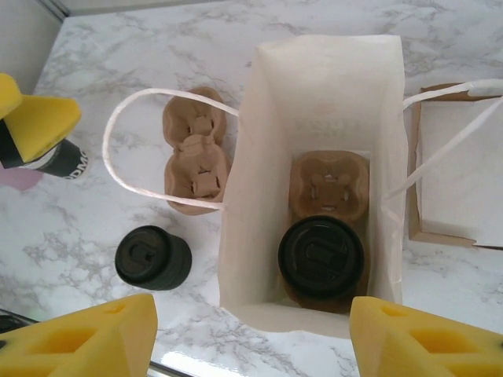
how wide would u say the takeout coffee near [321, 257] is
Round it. Approximately 9 centimetres
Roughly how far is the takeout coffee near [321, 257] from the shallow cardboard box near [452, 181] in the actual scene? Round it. Approximately 23 centimetres
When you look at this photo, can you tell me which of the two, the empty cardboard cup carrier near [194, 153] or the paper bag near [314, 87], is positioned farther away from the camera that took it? The empty cardboard cup carrier
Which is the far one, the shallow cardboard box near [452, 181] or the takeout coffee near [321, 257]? The shallow cardboard box
